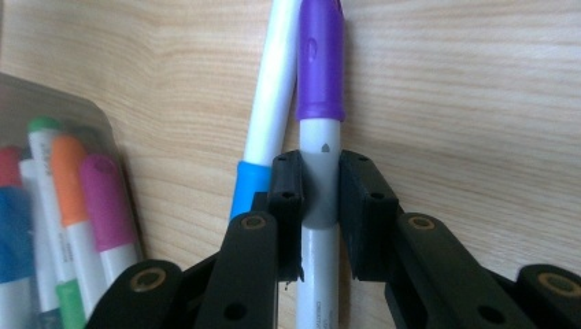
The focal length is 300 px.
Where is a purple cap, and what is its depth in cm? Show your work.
Position in the image: (319, 95)
Opposite edges: (299, 60), (343, 60)
Apparent span = 343 - 299 = 44 px
True span ~ 1.3 cm
Depth = focal length * true span / apparent span = 300 * 1.3 / 44 = 8.9 cm
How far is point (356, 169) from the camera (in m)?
0.081
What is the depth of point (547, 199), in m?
0.092
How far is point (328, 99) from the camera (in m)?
0.086
